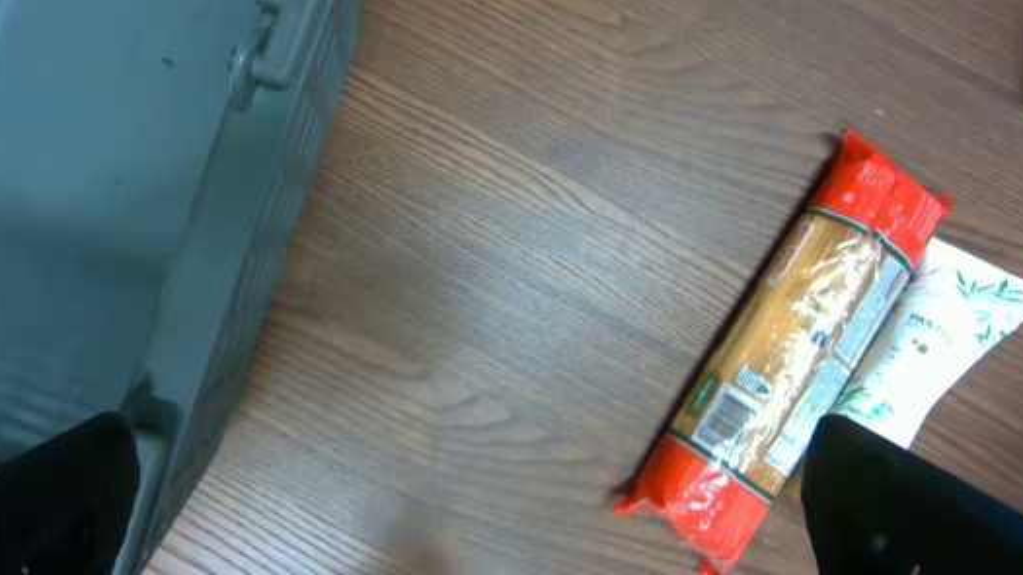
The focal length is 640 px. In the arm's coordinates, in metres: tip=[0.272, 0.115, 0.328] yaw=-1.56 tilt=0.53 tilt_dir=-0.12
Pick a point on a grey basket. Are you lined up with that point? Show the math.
Grey basket: at (82, 100)
Where the gripper would land: (420, 309)
Offset right in the picture ≈ -0.224 m
Offset up in the picture ≈ 0.134 m
Picture right, in the arm's axes = (cos(yaw), sin(yaw)) = (cos(-1.56), sin(-1.56)) = (0.011, -1.000)
Picture up, in the arm's axes = (-sin(yaw), cos(yaw)) = (1.000, 0.011)
Move = offset right × picture right + offset up × picture up = -0.224 × (0.011, -1.000) + 0.134 × (1.000, 0.011) = (0.132, 0.225) m
New position = tip + move = (0.272, 0.115) + (0.132, 0.225) = (0.404, 0.340) m
Length of the move = √(0.132² + 0.225²) = 0.261 m
Lined up (within 0.02 m)? 0.261 ≥ 0.02, so no
